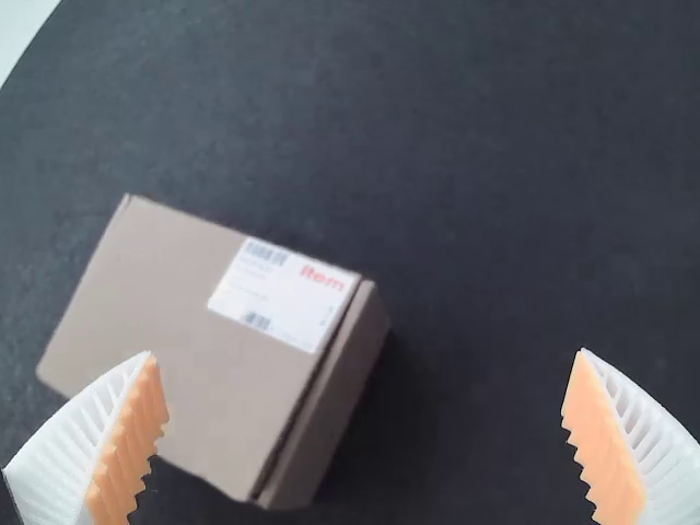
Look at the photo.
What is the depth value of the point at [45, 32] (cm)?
61.8

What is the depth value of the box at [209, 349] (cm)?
30.9

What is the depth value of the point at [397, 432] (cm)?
37.3

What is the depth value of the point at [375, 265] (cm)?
41.8

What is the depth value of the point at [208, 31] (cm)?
53.9

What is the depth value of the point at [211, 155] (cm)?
47.8

